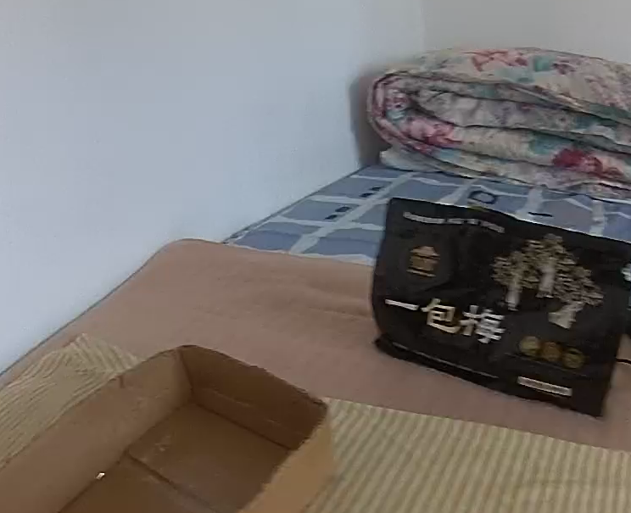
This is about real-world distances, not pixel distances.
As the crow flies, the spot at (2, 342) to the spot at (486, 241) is 0.549 meters.
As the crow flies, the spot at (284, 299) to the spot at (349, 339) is 0.123 meters.
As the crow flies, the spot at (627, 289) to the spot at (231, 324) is 0.406 meters.
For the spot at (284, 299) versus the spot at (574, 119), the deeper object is the spot at (574, 119).
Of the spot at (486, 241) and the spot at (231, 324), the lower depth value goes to the spot at (486, 241).
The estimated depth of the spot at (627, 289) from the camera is 0.369 meters.
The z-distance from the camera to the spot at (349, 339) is 0.530 meters.
